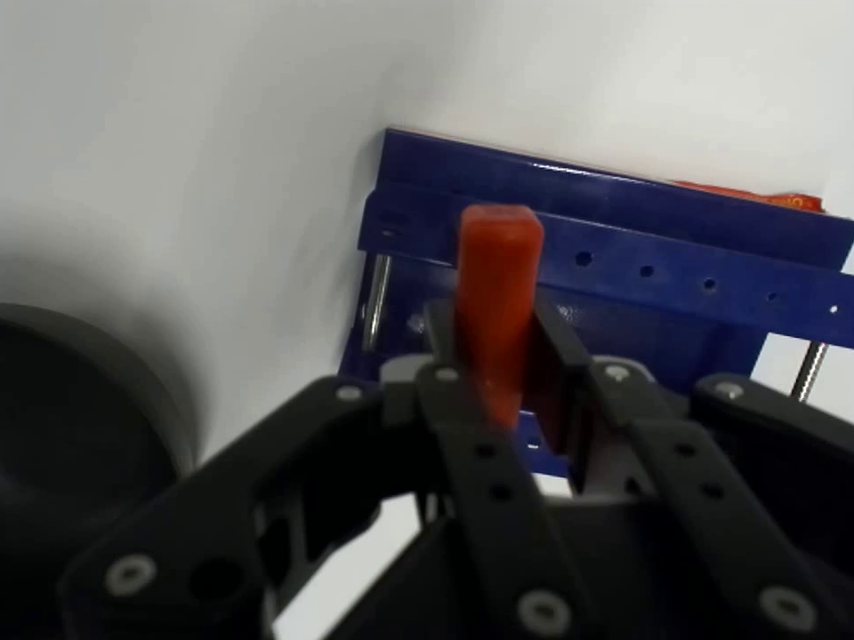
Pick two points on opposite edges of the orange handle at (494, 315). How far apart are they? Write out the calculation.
Real size ~ 1.7 cm
Edges: (456, 312), (531, 319)
Size in pixels = sqrt((531 - 456)**2 + (319 - 312)**2) = 75 px
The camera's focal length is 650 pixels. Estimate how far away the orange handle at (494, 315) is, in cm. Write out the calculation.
Distance from the camera = focal length * real size / size in pixels = 650 * 1.7 / 75 = 14.7 cm
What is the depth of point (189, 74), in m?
0.322
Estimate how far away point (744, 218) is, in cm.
29.0
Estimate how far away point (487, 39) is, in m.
0.313
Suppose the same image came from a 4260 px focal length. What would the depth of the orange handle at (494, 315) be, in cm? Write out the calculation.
Distance from the camera = focal length * real size / size in pixels = 4260 * 1.7 / 75 = 96.6 cm
